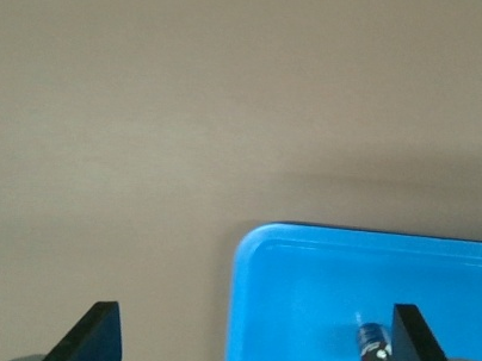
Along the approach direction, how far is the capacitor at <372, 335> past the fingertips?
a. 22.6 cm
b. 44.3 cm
a. 22.6 cm
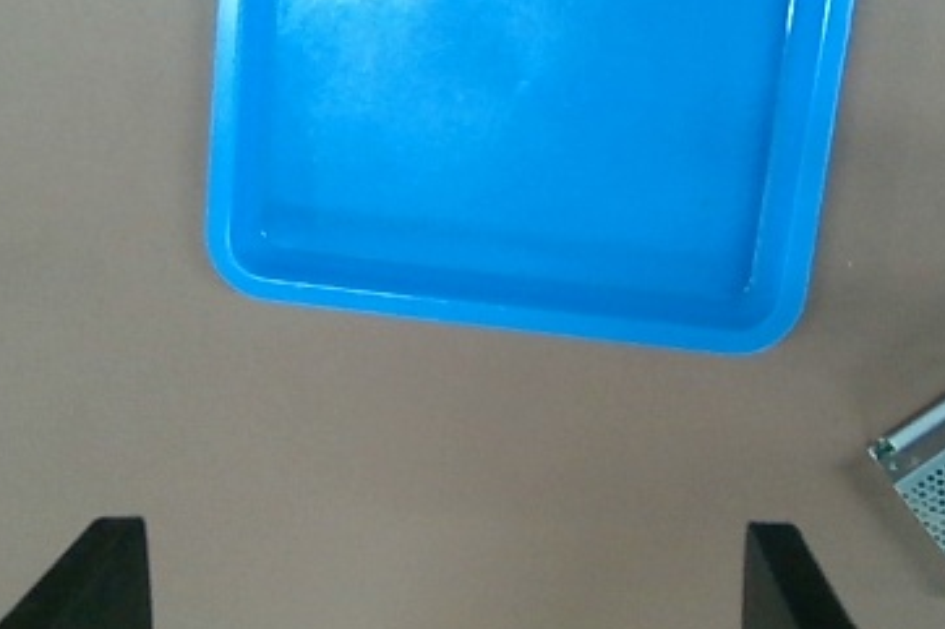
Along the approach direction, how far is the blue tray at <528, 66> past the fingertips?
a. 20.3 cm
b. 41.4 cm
b. 41.4 cm
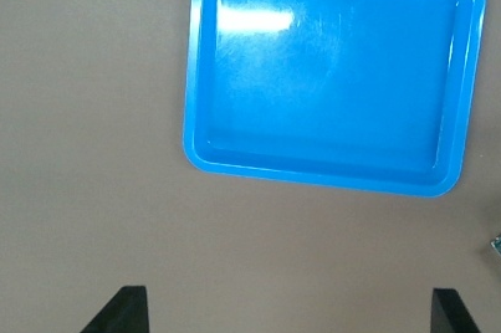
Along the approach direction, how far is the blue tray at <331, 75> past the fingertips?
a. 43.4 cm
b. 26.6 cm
a. 43.4 cm
